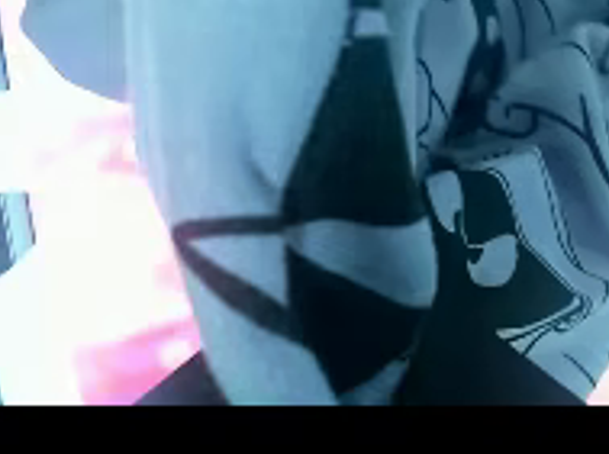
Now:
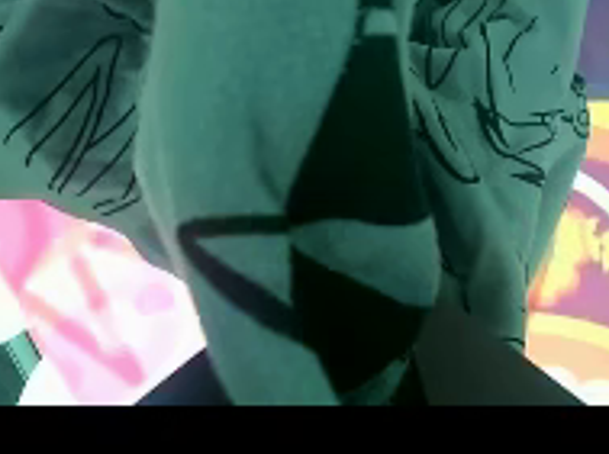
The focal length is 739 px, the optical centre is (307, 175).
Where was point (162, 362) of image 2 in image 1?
[152, 321]
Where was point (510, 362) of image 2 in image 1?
on the gripper
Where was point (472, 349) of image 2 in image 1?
on the gripper
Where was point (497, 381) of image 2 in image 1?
on the gripper
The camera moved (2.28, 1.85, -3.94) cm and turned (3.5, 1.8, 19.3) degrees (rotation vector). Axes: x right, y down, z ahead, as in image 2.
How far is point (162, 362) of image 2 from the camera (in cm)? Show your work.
Same point in image 1: (152, 321)
Lens distortion: small
Corrected for the turn = (152, 321) rotated by (-3.5, -1.8, -19.3) degrees = (191, 417)
Parallax in y = 417 - 362 = 55 px
Pixels from centre = 417 - 175 = 242 px
Depth = (focal length * move down - pixels from centre * move ahead) / parallax = (739 * 1.85 - 242 * (-3.94)) / 55 = (1367.15 - (-953.48)) / 55 = 2320.63 / 55 = 42.2 cm
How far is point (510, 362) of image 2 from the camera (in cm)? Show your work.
Same point in image 1: it moves with the camera, so can't triangulate
Estimated depth: about 11.8 cm
